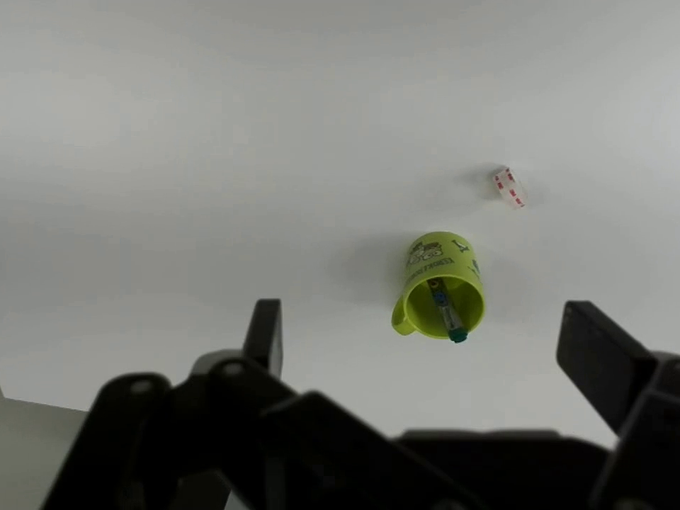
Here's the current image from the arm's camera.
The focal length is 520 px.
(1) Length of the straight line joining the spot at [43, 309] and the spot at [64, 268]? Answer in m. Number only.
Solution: 0.094
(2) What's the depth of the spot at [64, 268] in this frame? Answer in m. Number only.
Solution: 0.714
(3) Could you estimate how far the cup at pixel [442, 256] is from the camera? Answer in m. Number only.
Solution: 0.563
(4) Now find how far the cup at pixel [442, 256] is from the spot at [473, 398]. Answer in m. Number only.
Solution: 0.290
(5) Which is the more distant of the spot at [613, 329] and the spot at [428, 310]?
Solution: spot at [428, 310]
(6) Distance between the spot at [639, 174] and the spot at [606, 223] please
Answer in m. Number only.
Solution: 0.062
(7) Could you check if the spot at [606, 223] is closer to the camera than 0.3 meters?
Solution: No
